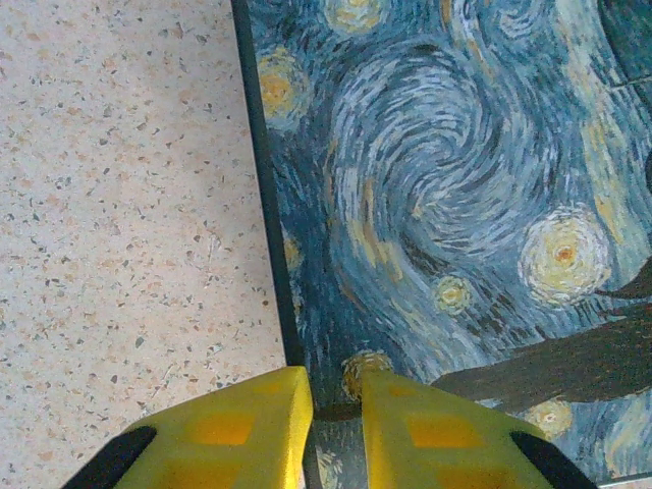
Relative to the camera, the point at (450, 78) sits at a depth of 3.5 in.
The actual distance between the point at (255, 399) and the point at (450, 78) is close to 3.1 in.
The segment joining the point at (107, 218) and the point at (174, 128) has a length of 1.8 in.
The depth at the point at (255, 399) is 2.9 in.
Seen from the camera, of the point at (107, 218) and the point at (288, 295) the further one is the point at (107, 218).
Going straight from the point at (460, 63) to the point at (288, 295) covers 2.6 in.
The camera is separated from the point at (460, 63) by 3.5 in.
